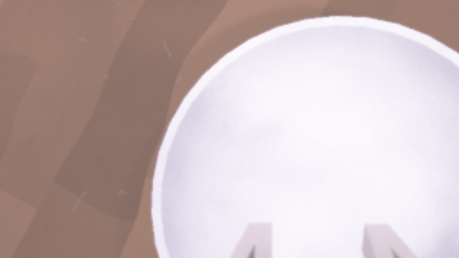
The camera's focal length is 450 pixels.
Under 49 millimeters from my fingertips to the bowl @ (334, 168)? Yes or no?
no
